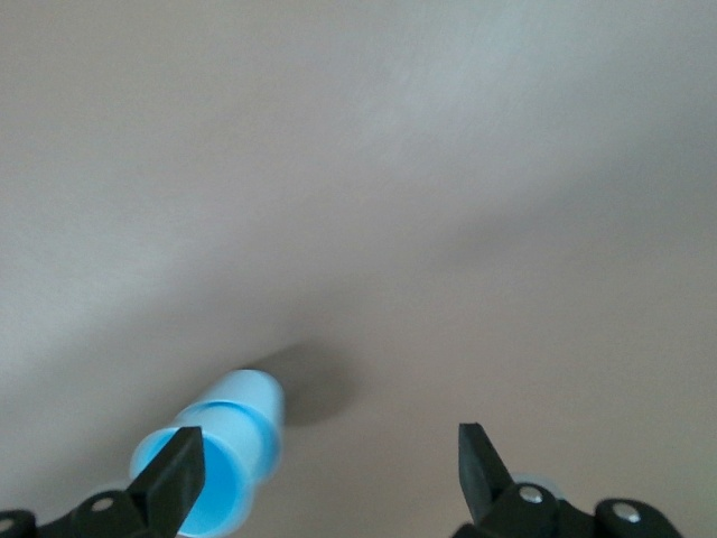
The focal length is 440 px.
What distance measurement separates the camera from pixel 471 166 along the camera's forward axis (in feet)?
1.13

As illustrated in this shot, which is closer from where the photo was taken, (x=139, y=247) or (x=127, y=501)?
(x=127, y=501)

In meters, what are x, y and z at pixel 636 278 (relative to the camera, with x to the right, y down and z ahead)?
(0.230, 0.006, 0.359)

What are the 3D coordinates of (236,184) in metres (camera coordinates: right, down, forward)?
(-0.099, -0.069, 0.345)

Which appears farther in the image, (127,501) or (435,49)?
(435,49)

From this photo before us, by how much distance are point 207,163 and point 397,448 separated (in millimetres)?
291

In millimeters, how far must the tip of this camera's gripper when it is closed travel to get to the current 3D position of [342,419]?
229

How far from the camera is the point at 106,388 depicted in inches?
14.66

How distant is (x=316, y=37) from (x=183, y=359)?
28.2cm

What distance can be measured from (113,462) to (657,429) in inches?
19.08

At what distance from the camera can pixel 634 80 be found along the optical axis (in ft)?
1.09

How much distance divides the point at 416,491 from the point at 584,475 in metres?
0.15

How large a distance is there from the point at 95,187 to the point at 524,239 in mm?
347

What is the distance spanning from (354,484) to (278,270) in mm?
207

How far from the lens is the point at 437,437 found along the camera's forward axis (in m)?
0.38

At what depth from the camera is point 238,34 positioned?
325 mm

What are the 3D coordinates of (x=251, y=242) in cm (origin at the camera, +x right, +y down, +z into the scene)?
(-9.0, -2.3, 35.5)

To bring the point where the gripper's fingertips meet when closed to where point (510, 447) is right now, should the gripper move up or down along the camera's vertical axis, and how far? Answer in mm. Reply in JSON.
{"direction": "down", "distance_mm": 97}

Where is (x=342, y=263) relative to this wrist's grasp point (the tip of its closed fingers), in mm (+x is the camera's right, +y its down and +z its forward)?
(-5, -65, 194)

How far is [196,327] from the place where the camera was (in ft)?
1.20

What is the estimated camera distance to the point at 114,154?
339 mm

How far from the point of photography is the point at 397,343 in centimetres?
36.9

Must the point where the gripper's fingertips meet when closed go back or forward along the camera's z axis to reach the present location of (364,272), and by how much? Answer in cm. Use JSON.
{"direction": "forward", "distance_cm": 19.6}

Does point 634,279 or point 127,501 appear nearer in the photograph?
point 127,501

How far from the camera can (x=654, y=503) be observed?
1.278ft
